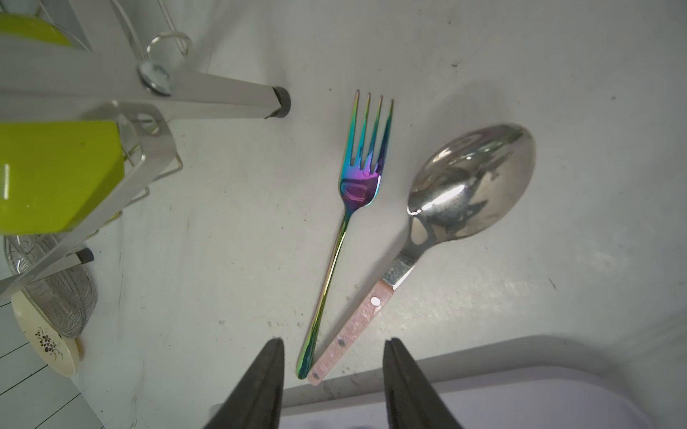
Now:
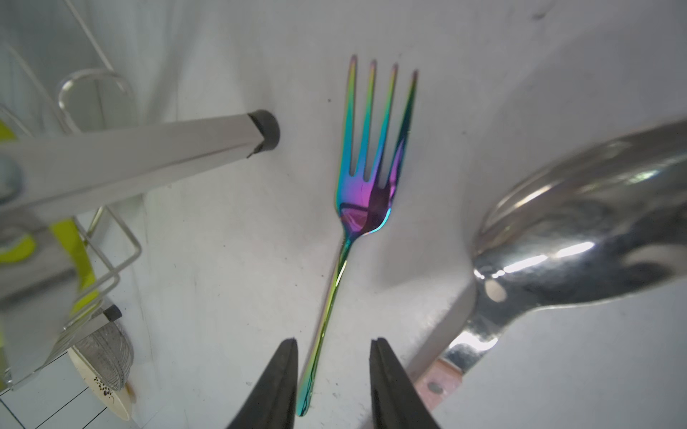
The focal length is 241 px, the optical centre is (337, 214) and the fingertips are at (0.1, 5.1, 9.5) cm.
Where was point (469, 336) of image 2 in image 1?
[400, 262]
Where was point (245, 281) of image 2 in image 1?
[239, 225]
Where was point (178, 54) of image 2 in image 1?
[217, 30]
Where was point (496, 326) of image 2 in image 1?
[417, 252]
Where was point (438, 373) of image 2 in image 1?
[378, 289]
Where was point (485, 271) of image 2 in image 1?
[412, 210]
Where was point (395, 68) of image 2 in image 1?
[381, 98]
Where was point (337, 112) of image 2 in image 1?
[336, 100]
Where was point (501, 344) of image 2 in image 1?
[419, 265]
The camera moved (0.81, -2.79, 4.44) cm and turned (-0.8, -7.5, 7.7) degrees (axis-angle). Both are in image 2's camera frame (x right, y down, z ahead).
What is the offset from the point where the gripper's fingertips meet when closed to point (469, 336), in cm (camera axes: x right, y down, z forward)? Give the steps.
Same point in image 1: (400, 262)
Lens distortion: small
With the camera's turn undone = (400, 262) rotated by (0.8, 7.5, -7.7) degrees = (441, 249)
Parallax in y = 249 - 336 = -87 px
Pixels from centre = 249 - 214 = 35 px
Depth = (focal length * move down - pixels from centre * move ahead) / parallax = (241 * (-2.79) - 35 * 4.44) / (-87) = (-672.39 - 155.4) / (-87) = -827.79 / (-87) = 9.5 cm
Right of the camera ~ 5.3 cm
Down from the camera ~ 4.5 cm
Offset = (right, down, depth) - fingertips = (5.3, 4.5, 9.5) - (0.1, 5.1, 9.5) = (5.2, -0.6, 0.0) cm
Would closing now pinch that exact spot? no
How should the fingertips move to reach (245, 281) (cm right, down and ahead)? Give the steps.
Same point in image 1: (239, 225)
Lens distortion: small
With the camera's turn undone = (239, 225) rotated by (0.8, 7.5, -7.7) degrees = (276, 232)
Parallax in y = 232 - 281 = -49 px
Pixels from centre = 232 - 214 = 18 px
Depth = (focal length * move down - pixels from centre * move ahead) / parallax = (241 * (-2.79) - 18 * 4.44) / (-49) = (-672.39 - 79.92) / (-49) = -752.31 / (-49) = 15.4 cm
Right of the camera ~ -5.8 cm
Down from the camera ~ 4.0 cm
Offset = (right, down, depth) - fingertips = (-5.8, 4.0, 15.4) - (0.1, 5.1, 9.5) = (-5.9, -1.1, 5.9) cm
Would closing now pinch that exact spot? no
